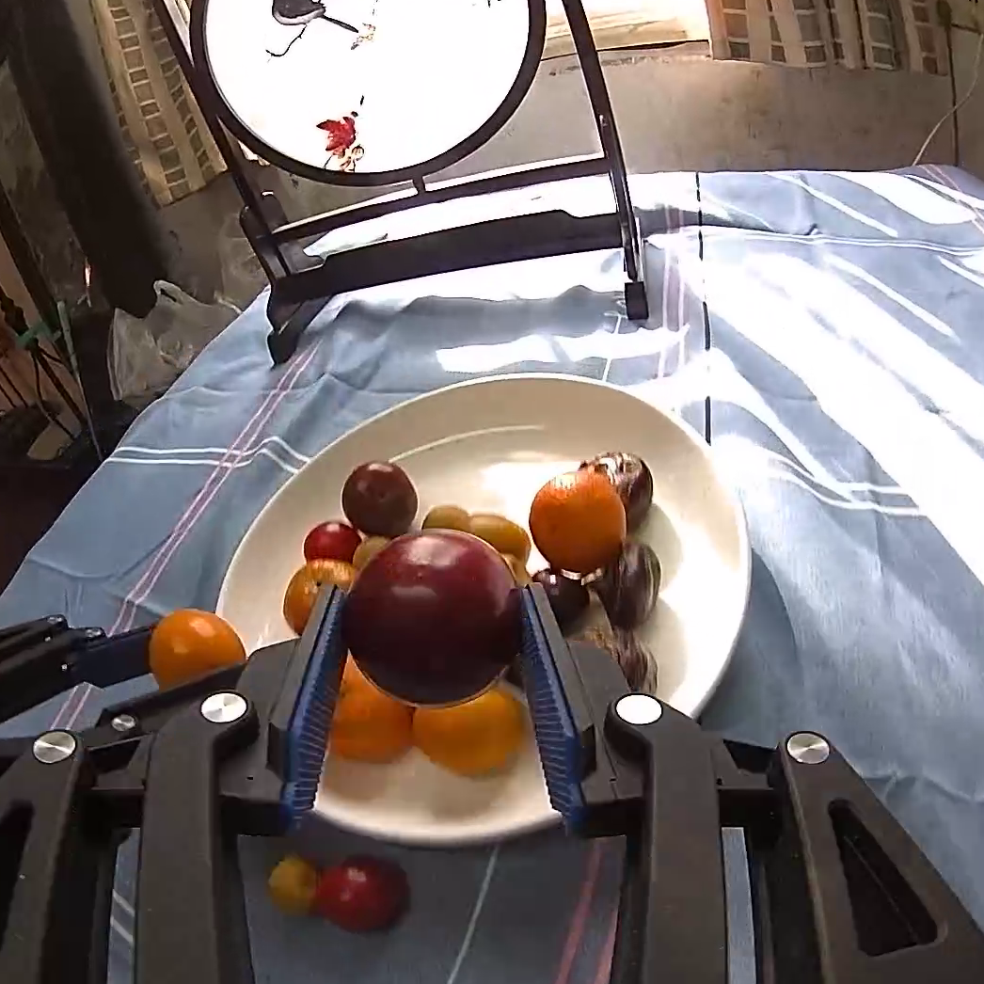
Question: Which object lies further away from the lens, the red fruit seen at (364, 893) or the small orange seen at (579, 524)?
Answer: the small orange

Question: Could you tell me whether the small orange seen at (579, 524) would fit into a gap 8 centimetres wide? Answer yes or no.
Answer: yes

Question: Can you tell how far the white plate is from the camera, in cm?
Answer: 34.1 centimetres

